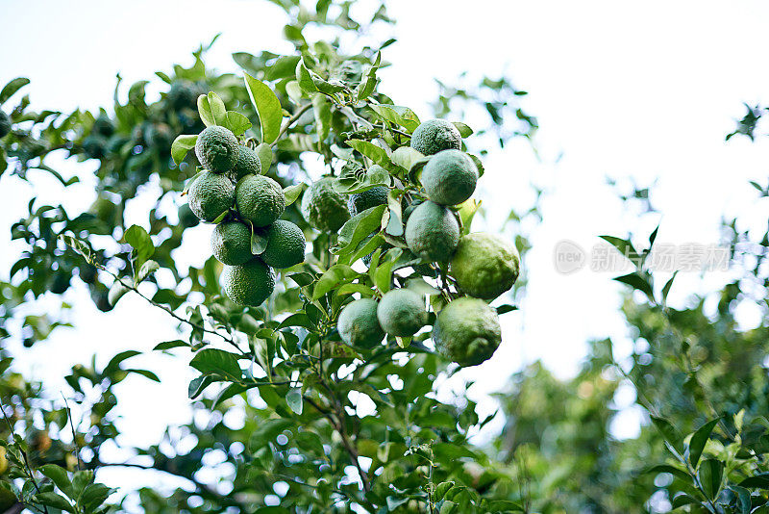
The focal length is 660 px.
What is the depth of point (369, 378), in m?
0.850
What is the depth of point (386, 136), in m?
0.664
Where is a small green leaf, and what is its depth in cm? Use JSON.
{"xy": [265, 108], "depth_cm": 69.4}
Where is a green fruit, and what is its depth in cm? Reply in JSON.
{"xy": [485, 265], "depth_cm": 55.8}
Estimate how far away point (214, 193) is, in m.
0.615
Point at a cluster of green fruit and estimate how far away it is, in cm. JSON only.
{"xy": [429, 244], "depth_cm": 55.0}
